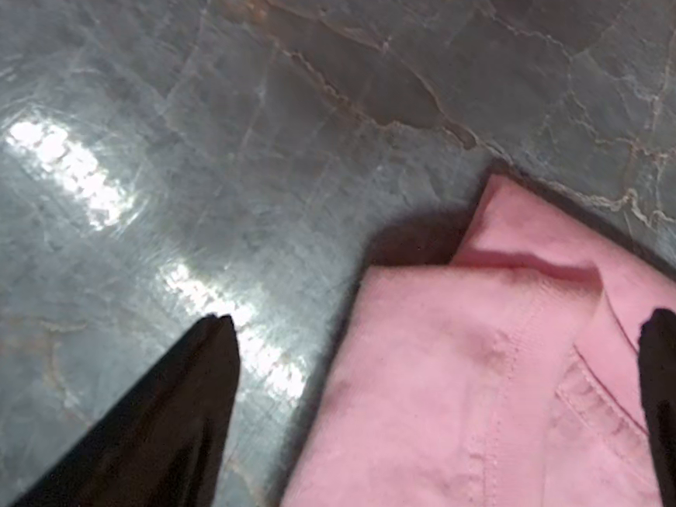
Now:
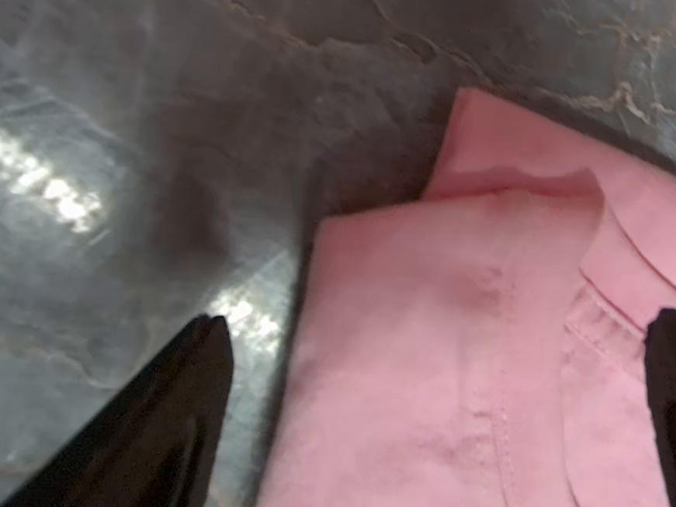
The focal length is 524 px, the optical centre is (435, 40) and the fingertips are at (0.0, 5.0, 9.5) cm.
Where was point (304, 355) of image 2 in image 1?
[340, 376]
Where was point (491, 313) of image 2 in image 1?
[495, 370]
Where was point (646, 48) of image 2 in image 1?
[654, 162]
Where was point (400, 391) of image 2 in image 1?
[412, 422]
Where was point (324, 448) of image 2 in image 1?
[345, 458]
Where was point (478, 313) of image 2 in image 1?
[485, 368]
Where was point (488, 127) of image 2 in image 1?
[512, 211]
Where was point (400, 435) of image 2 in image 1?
[406, 461]
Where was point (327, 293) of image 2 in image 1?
[365, 328]
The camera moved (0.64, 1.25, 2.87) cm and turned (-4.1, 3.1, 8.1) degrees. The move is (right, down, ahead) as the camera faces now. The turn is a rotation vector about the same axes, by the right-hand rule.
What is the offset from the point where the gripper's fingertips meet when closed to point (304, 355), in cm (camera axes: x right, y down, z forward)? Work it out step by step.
Same point in image 1: (340, 376)
Lens distortion: small
With the camera's turn undone = (340, 376) rotated by (4.1, -3.1, -8.1) degrees = (360, 339)
Disparity in x = 360 - 304 = 56 px
Pixels from centre = 360 - 435 = -75 px
Depth = (focal length * move right - pixels from centre * move ahead) / disparity = (524 * 0.64 - (-75) * 2.87) / 56 = (335.36 - (-215.25)) / 56 = 550.61 / 56 = 9.8 cm
Right of the camera: about -2.4 cm
Down from the camera: about 5.5 cm
Offset = (right, down, depth) - fingertips = (-2.4, 5.5, 9.8) - (0.0, 5.0, 9.5) = (-2.4, 0.5, 0.3) cm
If I closed now, would that point be between the fingertips? maybe
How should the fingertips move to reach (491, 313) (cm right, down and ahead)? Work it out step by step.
Same point in image 1: (495, 370)
Lens distortion: small, but non-square pixels can throw off triangulation
Depth: about 11.6 cm
Right of the camera: about 1.2 cm
Down from the camera: about 5.7 cm
Offset = (right, down, depth) - fingertips = (1.2, 5.7, 11.6) - (0.0, 5.0, 9.5) = (1.2, 0.7, 2.1) cm
If I closed now, would that point be between the fingertips? no
